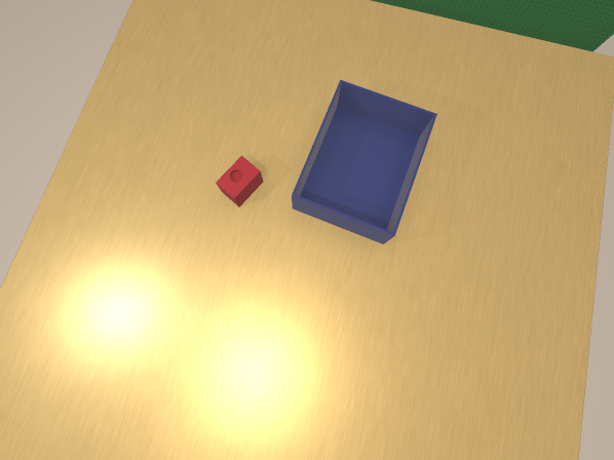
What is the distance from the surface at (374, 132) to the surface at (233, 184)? 26.5 cm
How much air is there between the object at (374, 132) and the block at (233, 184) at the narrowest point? 6.4 cm
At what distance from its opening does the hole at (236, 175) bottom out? 0.7 cm
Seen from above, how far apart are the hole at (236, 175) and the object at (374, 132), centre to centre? 20.3 cm
